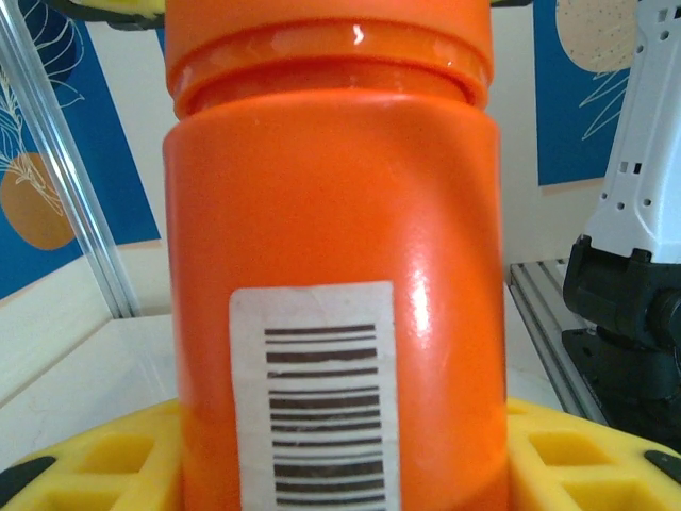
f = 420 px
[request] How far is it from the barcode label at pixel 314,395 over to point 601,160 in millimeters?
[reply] 689
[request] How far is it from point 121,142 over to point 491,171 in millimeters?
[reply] 786
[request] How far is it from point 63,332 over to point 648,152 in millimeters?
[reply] 829
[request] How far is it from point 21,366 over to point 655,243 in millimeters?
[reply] 803
